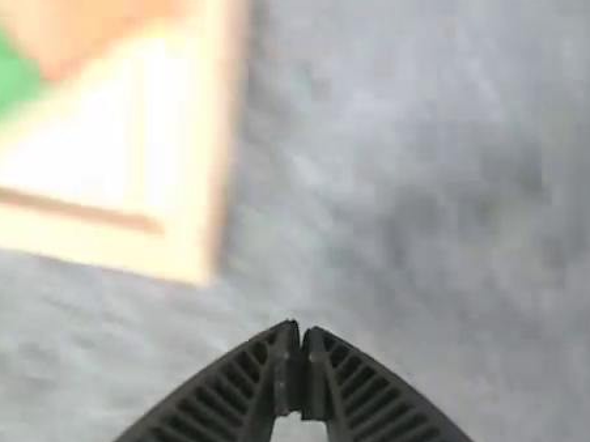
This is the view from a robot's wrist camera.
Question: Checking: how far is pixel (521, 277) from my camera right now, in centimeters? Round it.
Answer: 16

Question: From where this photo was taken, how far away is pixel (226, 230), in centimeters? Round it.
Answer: 16

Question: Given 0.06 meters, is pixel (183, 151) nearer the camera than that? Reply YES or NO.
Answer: NO

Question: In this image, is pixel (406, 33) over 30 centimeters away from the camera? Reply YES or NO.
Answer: NO

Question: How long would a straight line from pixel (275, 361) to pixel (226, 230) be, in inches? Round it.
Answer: 2

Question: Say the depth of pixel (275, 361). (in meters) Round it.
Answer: 0.11

